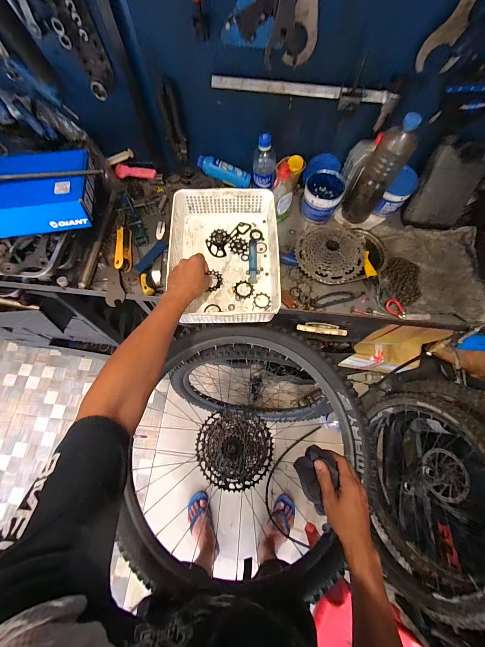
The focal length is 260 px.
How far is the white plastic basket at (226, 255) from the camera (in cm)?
63.2
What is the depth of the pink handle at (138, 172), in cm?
78.3
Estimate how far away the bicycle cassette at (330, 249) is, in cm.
68.6
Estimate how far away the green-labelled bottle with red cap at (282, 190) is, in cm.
68.6
